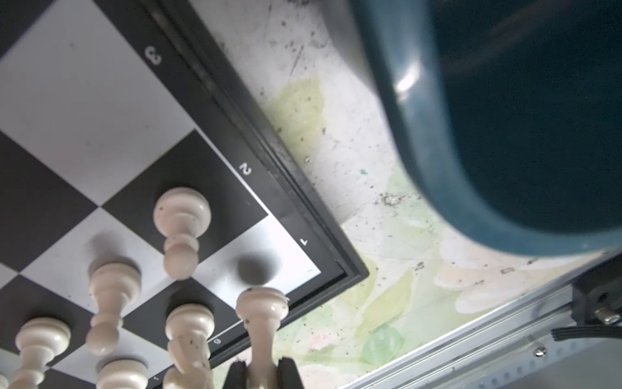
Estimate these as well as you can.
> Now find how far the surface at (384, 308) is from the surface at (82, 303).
15.4 cm
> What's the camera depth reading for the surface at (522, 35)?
10.5 cm
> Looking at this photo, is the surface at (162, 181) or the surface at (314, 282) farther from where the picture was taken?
the surface at (314, 282)
